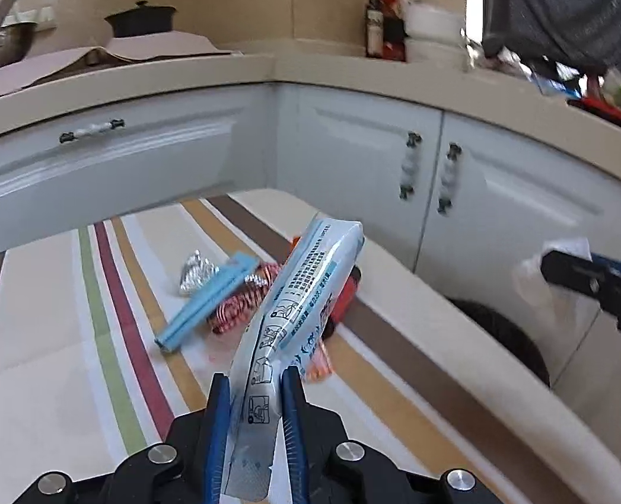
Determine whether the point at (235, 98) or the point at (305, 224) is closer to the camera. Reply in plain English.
Pretty sure it's the point at (305, 224).
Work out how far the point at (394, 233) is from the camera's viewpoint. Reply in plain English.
Depth: 68.1 centimeters.
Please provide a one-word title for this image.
Kitchen
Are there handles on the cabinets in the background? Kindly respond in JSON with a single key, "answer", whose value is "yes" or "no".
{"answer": "yes"}
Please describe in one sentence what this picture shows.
A black and blue gripper holds a long blue and white wrapper above a striped tablecloth with several other wrappers on it, in a kitchen with white cabinets.
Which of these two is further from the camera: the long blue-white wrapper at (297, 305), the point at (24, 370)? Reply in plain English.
It's the point at (24, 370).
